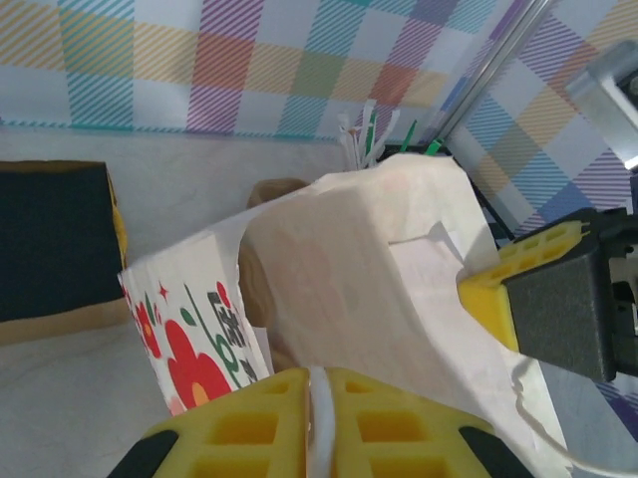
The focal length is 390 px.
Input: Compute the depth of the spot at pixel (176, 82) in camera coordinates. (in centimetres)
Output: 62.2 centimetres
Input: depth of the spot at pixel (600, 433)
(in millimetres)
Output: 594 millimetres
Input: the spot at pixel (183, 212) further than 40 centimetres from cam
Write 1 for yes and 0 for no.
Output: 1
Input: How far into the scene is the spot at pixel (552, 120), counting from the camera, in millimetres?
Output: 750 millimetres
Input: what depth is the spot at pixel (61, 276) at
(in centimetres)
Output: 41.0 centimetres
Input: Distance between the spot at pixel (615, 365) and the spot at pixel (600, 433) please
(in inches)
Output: 23.4 inches
